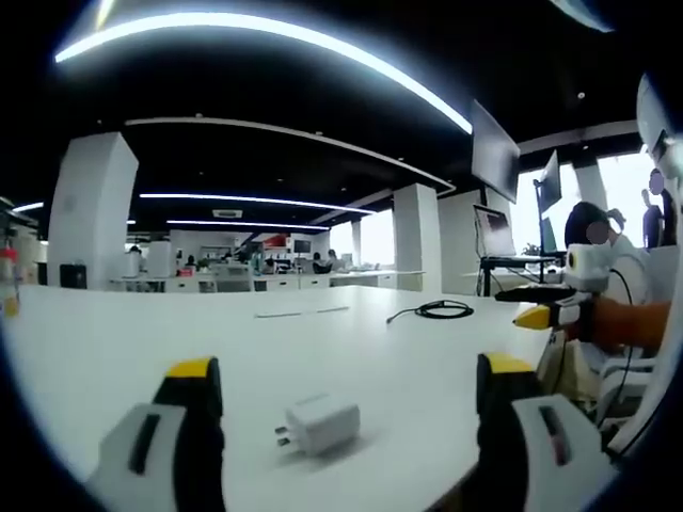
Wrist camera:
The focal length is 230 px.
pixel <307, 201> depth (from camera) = 5.6 metres.
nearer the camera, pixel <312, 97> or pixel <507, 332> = Pixel <507, 332>.
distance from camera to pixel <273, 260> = 6.2 metres.
